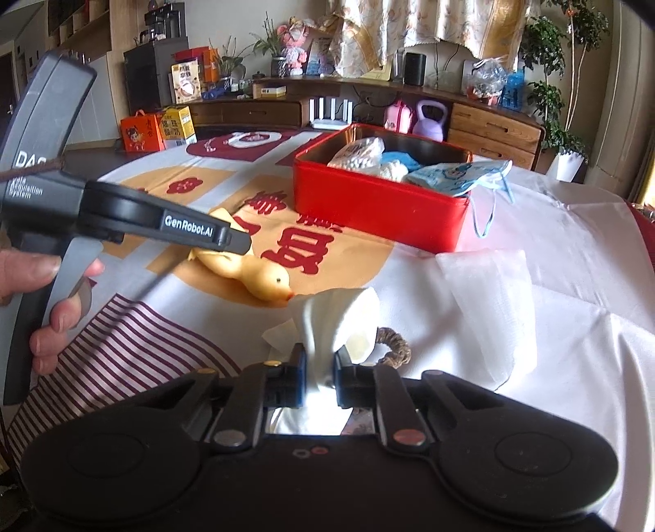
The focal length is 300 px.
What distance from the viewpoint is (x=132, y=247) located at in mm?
288

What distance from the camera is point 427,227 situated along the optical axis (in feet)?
0.89

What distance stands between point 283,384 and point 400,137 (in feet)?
1.31

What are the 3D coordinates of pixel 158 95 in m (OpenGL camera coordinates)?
(-1.246, 1.401, -1.773)

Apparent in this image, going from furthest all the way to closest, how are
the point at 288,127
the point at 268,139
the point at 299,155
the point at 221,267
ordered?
1. the point at 288,127
2. the point at 268,139
3. the point at 299,155
4. the point at 221,267

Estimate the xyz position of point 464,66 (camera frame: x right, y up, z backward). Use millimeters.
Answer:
(845, 1256, -1330)

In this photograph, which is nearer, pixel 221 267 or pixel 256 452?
pixel 256 452

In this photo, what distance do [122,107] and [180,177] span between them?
8.772 ft

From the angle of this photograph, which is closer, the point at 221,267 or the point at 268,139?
the point at 221,267

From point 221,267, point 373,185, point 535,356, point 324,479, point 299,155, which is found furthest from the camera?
point 299,155

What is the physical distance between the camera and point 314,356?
0.13 metres

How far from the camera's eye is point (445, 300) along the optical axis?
9.16 inches

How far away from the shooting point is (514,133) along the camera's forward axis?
120.0cm

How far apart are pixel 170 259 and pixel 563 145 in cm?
176.1

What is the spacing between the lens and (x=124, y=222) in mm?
114

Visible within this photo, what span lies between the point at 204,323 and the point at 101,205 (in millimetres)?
129

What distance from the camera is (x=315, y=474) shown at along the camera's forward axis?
0.156ft

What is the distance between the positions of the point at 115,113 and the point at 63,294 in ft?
9.88

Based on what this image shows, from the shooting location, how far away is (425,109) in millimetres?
1402

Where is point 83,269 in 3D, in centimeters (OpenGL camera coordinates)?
(-12.8, 0.5, -12.7)

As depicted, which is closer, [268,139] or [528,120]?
[268,139]

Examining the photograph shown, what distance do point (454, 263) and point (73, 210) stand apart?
10.23 inches

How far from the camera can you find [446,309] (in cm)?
22.6
